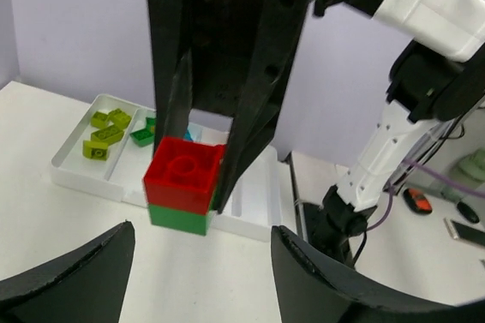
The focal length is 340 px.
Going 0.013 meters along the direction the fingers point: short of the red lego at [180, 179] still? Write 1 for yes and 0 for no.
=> 1
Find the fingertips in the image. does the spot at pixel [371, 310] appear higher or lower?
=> The spot at pixel [371, 310] is lower in the image.
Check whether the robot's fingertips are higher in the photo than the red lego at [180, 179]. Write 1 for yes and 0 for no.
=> 0.
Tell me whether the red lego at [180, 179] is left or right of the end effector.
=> I'd say left.
